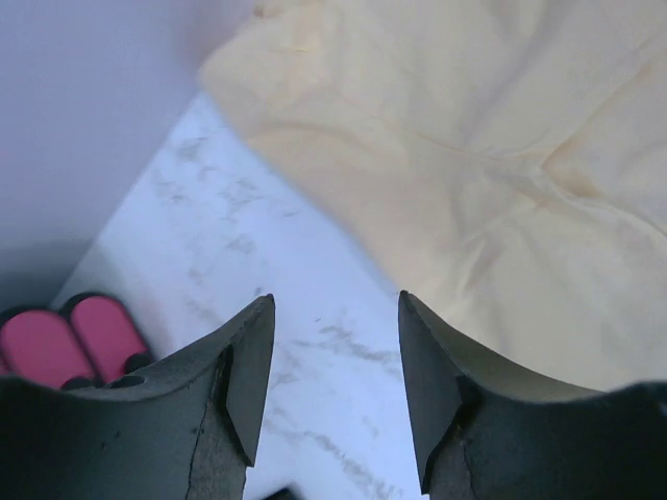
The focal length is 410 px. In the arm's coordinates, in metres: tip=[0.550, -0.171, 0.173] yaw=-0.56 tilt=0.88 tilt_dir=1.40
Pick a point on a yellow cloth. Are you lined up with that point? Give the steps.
Yellow cloth: pixel (500, 156)
Where the gripper would land if it went straight down: (431, 259)
Error right in the picture ≈ 0.045 m
Error up in the picture ≈ 0.071 m
Picture right, in the arm's axes = (cos(yaw), sin(yaw)) = (cos(-0.56), sin(-0.56)) = (0.847, -0.531)
Picture up, in the arm's axes = (-sin(yaw), cos(yaw)) = (0.531, 0.847)
Move = error right × picture right + error up × picture up = 0.045 × (0.847, -0.531) + 0.071 × (0.531, 0.847) = (0.076, 0.036) m
Goal = tip + move = (0.550, -0.171) + (0.076, 0.036) = (0.626, -0.135) m
Length of the move = √(0.076² + 0.036²) = 0.084 m
Lined up (within 0.02 m)? 0.084 ≥ 0.02, so no
